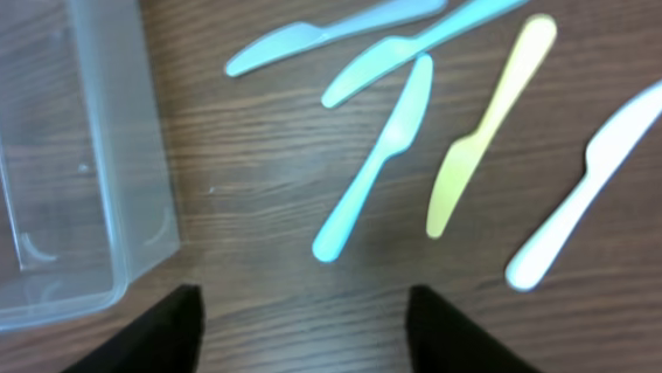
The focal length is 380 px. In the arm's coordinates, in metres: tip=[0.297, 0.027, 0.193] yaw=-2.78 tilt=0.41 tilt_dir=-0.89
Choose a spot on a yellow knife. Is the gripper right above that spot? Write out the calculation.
Yellow knife: at (536, 40)
Where the gripper would land: (335, 202)
Error right in the picture ≈ 0.141 m
Error up in the picture ≈ 0.119 m
Picture right, in the arm's axes = (cos(yaw), sin(yaw)) = (cos(-2.78), sin(-2.78)) = (-0.935, -0.354)
Picture up, in the arm's axes = (-sin(yaw), cos(yaw)) = (0.354, -0.935)
Move = error right × picture right + error up × picture up = 0.141 × (-0.935, -0.354) + 0.119 × (0.354, -0.935) = (-0.090, -0.161) m
Goal = tip + move = (0.297, 0.027) + (-0.090, -0.161) = (0.207, -0.134) m
Distance to move = √((-0.090)² + (-0.161)²) = 0.184 m
Lined up (within 0.02 m)? 0.184 ≥ 0.02, so no
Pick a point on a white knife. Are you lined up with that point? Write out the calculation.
White knife: at (617, 138)
Where the gripper would land: (335, 202)
Error right in the picture ≈ 0.194 m
Error up in the picture ≈ 0.050 m
Picture right, in the arm's axes = (cos(yaw), sin(yaw)) = (cos(-2.78), sin(-2.78)) = (-0.935, -0.354)
Picture up, in the arm's axes = (-sin(yaw), cos(yaw)) = (0.354, -0.935)
Move = error right × picture right + error up × picture up = 0.194 × (-0.935, -0.354) + 0.050 × (0.354, -0.935) = (-0.164, -0.115) m
Goal = tip + move = (0.297, 0.027) + (-0.164, -0.115) = (0.133, -0.088) m
Distance to move = √((-0.164)² + (-0.115)²) = 0.200 m
Lined up (within 0.02 m)? 0.200 ≥ 0.02, so no
